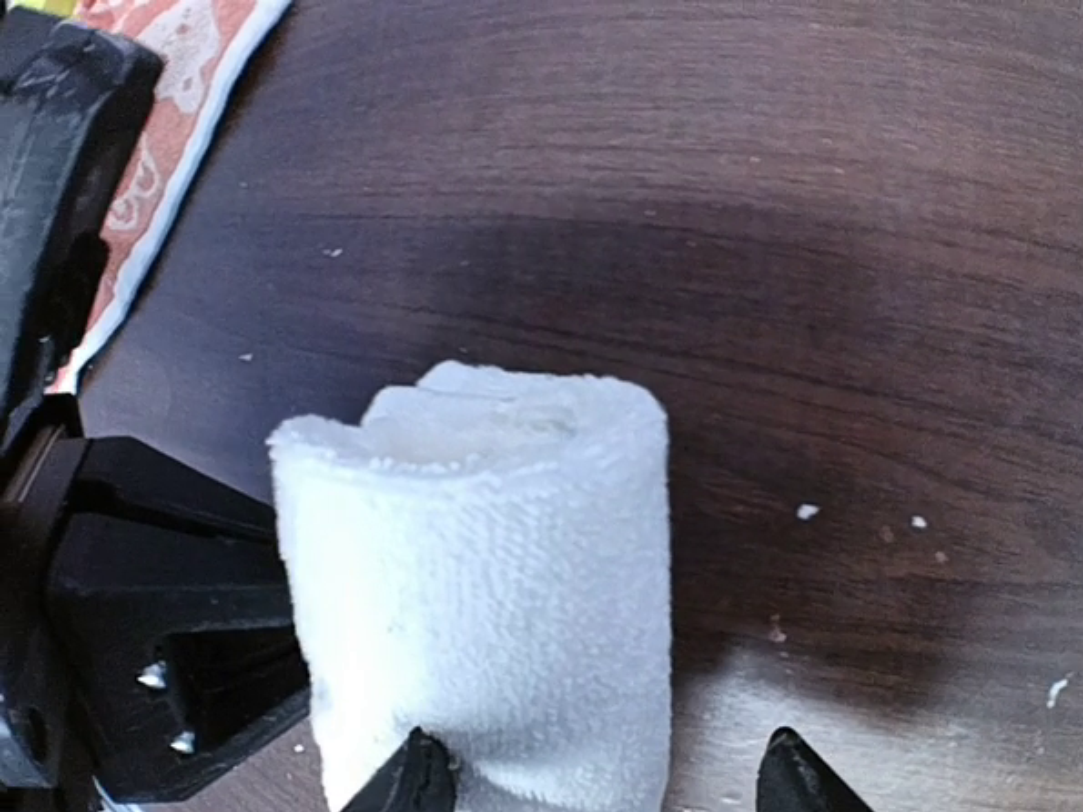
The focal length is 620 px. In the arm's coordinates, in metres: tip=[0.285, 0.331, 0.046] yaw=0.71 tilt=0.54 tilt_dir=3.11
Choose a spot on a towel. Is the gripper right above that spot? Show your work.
Towel: at (475, 541)
Where the gripper would land: (601, 764)
Gap right in the picture ≈ -0.009 m
Gap up in the picture ≈ 0.042 m
Picture right, in the arm's axes = (cos(yaw), sin(yaw)) = (cos(0.71), sin(0.71)) = (0.758, 0.652)
Picture up, in the arm's axes = (-sin(yaw), cos(yaw)) = (-0.652, 0.758)
Move = gap right * picture right + gap up * picture up = -0.009 * (0.758, 0.652) + 0.042 * (-0.652, 0.758) = (-0.034, 0.026) m
Goal = tip + move = (0.285, 0.331) + (-0.034, 0.026) = (0.251, 0.357) m
Distance to move = sqrt((-0.034)^2 + 0.026^2) = 0.043 m
Lined up (within 0.02 m)? 0.043 >= 0.02, so no
